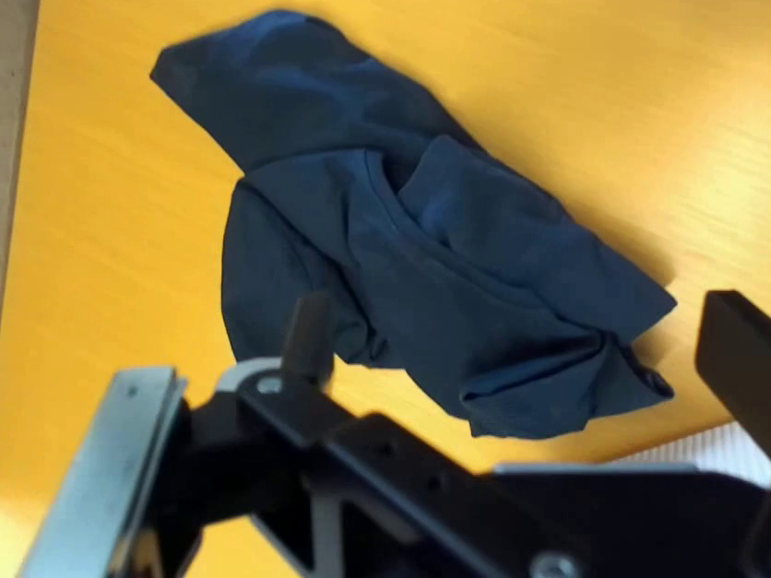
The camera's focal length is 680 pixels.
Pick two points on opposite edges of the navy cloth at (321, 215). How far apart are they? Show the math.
True span: about 42.9 cm
Endpoints: (151, 73), (580, 431)
Span in pixels = sqrt((580 - 151)^2 + (431 - 73)^2) = 559 px
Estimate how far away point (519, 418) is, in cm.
43.9
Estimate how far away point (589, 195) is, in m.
0.453
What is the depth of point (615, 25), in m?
0.420
